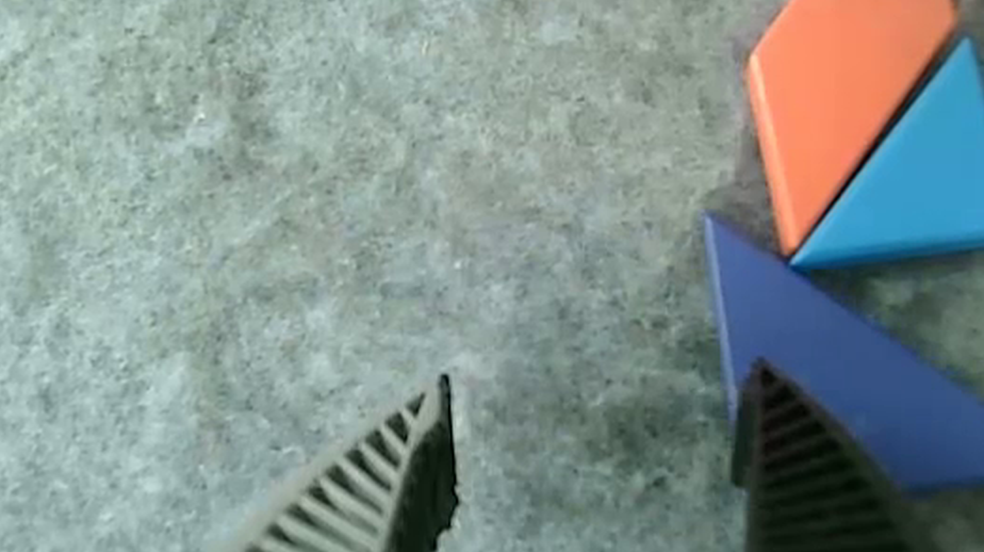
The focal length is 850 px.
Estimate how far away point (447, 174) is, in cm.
16.6
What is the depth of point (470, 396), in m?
0.156
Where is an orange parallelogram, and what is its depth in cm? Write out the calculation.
Location: (837, 61)
Edges: (787, 8), (907, 92)
Span in the image = sqrt((907 - 787)^2 + (92 - 8)^2) = 146 px
Actual span ≈ 2.5 cm
Depth = focal length * actual span / span in the image = 850 * 2.5 / 146 = 14.6 cm
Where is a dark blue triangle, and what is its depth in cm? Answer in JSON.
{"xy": [930, 434], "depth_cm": 12.7}
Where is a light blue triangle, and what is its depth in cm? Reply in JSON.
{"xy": [930, 193], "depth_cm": 13.5}
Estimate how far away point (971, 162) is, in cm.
13.5
